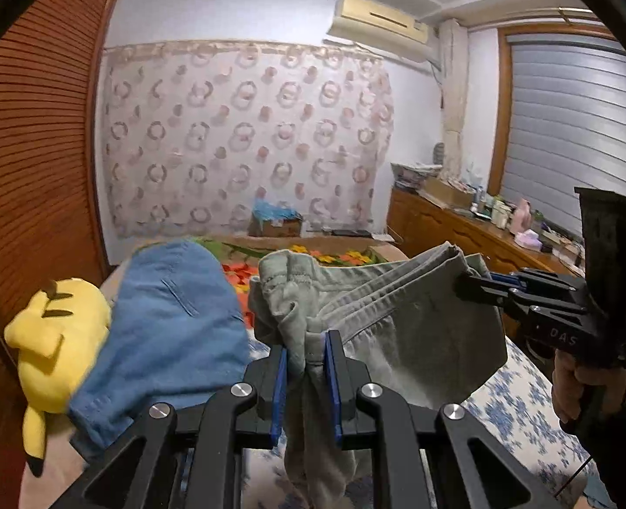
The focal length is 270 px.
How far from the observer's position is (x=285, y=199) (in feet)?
6.583

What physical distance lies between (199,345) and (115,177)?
77.72 inches

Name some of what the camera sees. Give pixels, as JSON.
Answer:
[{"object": "yellow plush toy", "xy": [58, 351]}]

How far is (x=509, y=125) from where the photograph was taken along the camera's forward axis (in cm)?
144.7

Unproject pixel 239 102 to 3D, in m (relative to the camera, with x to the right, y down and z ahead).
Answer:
(-0.505, -1.079, 1.634)

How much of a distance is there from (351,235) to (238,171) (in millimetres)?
997

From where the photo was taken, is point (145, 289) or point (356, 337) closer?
point (356, 337)

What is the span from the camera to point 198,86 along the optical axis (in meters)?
1.491

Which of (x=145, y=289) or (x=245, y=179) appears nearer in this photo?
(x=145, y=289)

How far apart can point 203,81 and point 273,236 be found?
1.250 meters

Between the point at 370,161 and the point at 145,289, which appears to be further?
the point at 370,161

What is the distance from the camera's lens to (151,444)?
0.150 feet

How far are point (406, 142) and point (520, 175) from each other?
100.6 cm

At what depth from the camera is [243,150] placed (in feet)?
5.832

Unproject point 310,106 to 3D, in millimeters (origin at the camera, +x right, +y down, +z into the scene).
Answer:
(-14, -1100, 1787)

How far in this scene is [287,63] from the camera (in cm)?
160.1

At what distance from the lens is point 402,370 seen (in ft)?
0.496

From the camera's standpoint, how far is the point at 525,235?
46.42 inches
